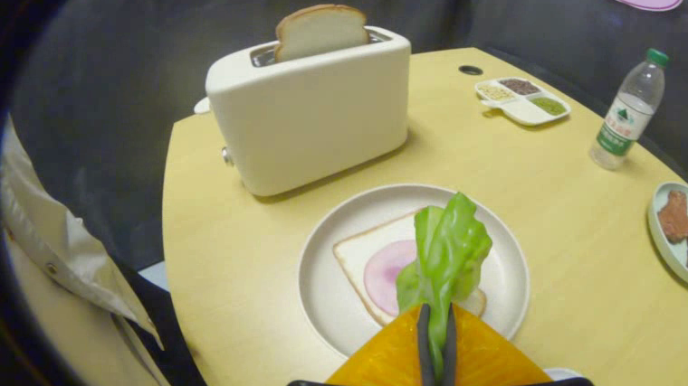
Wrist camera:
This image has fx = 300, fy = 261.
Find the depth of the white toaster at [308, 108].
A) 13 cm B) 28 cm
B
Find the distance between the spot at [249, 20] and the camera.
A) 44 cm B) 62 cm
B
Could you estimate how far the bottom bread at [357, 258] is from the camera?
A) 53 cm B) 13 cm C) 108 cm D) 26 cm
D
Guess how far the white plate at [327, 311] is from the lens.
A) 24 cm B) 16 cm
A
ok so the spot at [482, 359] and the spot at [578, 163], which one is further away from the camera in this shot
A) the spot at [578, 163] B) the spot at [482, 359]
A
